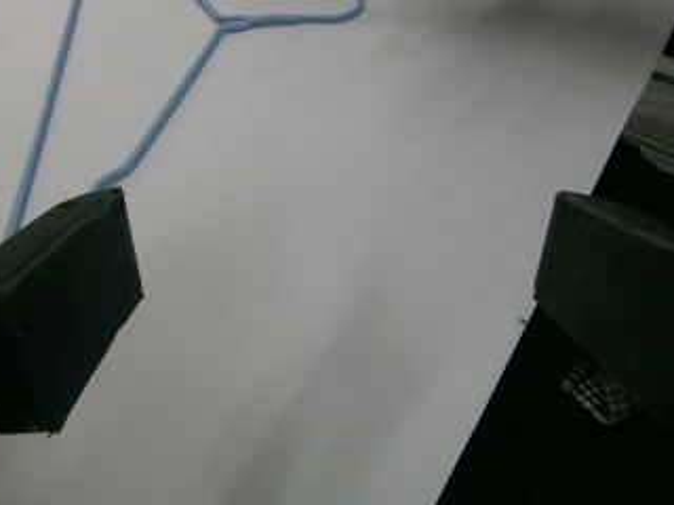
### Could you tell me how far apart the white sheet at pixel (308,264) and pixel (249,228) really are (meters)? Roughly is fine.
~0.03 meters.

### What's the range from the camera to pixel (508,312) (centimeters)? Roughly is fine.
~19 centimeters.

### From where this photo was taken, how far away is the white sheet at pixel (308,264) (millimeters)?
~194 millimeters.

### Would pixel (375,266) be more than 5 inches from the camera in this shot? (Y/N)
Y.

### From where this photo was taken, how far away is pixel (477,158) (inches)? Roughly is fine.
~9 inches.

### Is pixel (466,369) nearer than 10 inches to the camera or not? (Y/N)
Y.

